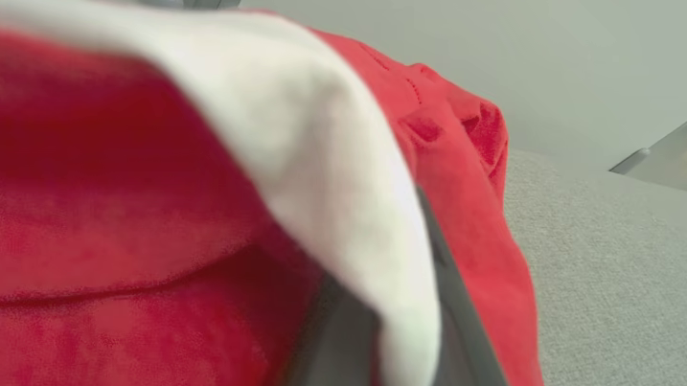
- What is the distance between the camera and point (572, 208) in centimeters? Roughly is fine.
- 34 cm.
- nearer the camera? the seat near (671, 346) or point (544, 71)
- The seat near (671, 346).
- Depth estimate for point (556, 268), please. [centimeters] Roughly is fine.
- 27 cm.
- what is distance of point (530, 14) to the camera
[centimeters] Roughly is fine.
- 57 cm.
- Please estimate how far point (676, 336) lies from point (544, 71). [centimeters] Roughly is fine.
- 48 cm.
- Please tell me the depth of point (676, 336) as seen from the camera. [centimeters] Roughly is fine.
- 29 cm.
- How far away does point (355, 18) sit from the point where this was shot in centimeters? Roughly is fine.
- 52 cm.
